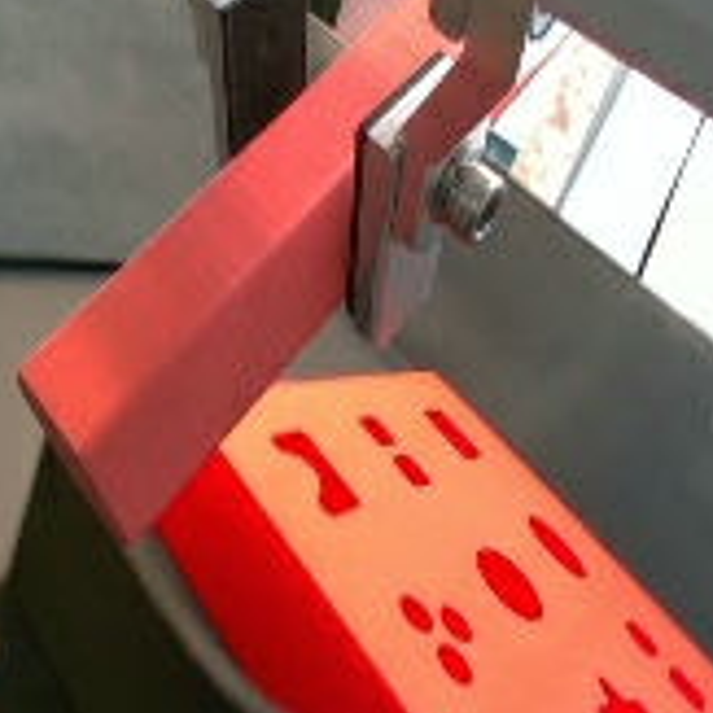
distance from camera to the surface at column 583, row 247? In m, please. Answer: 0.566 metres
Estimate how far from the lens the surface at column 98, row 234 is. In m, please. Answer: 0.427 metres
please estimate depth for the surface at column 513, row 505
In m, please. Answer: 0.391 metres
What is the depth value of the surface at column 24, row 614? In m, please. Answer: 0.223 metres
Is the surface at column 133, row 142 more than 1 metre from where the picture was taken? (Y/N) Answer: N
Please report the distance between the lens and the surface at column 6, row 470. In m, please. Answer: 0.274 metres
Could you work out the distance between the surface at column 6, row 470 and the surface at column 583, row 408? In m, please. Answer: 0.428 metres
Depth reading at the surface at column 583, row 408? In m, please. Answer: 0.554 metres
